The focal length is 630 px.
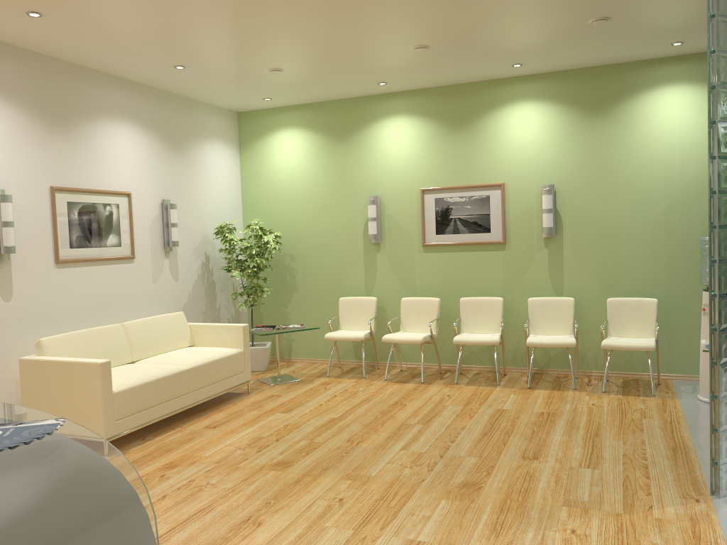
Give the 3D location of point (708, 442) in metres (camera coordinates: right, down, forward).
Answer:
(2.56, 1.26, 4.68)

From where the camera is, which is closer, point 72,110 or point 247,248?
point 72,110

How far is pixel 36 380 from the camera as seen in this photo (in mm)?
5059

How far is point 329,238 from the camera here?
317 inches

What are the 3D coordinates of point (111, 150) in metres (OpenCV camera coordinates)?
(-2.53, -1.23, 6.34)

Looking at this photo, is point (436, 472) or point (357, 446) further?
point (357, 446)

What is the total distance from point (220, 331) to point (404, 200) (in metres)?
2.68

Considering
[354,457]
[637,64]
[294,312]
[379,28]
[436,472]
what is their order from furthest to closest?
[294,312] → [637,64] → [379,28] → [354,457] → [436,472]

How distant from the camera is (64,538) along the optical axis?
3.43 ft

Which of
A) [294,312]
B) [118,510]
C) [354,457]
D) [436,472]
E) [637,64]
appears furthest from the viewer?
[294,312]

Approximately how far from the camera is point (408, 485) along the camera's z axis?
4.09m

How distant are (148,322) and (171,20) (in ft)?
9.57

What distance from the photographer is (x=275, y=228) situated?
27.4ft

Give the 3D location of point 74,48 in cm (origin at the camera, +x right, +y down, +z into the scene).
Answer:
(-252, -195, 548)

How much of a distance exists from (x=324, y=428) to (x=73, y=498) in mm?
4269

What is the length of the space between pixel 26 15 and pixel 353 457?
407cm

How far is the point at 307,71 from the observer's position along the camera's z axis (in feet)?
21.3

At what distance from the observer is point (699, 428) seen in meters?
4.99

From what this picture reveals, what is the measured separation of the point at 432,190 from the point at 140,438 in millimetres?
4206

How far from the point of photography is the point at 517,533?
3380mm

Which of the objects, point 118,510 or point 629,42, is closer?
point 118,510

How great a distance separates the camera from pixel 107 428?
15.9ft

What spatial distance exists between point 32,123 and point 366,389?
13.3 feet
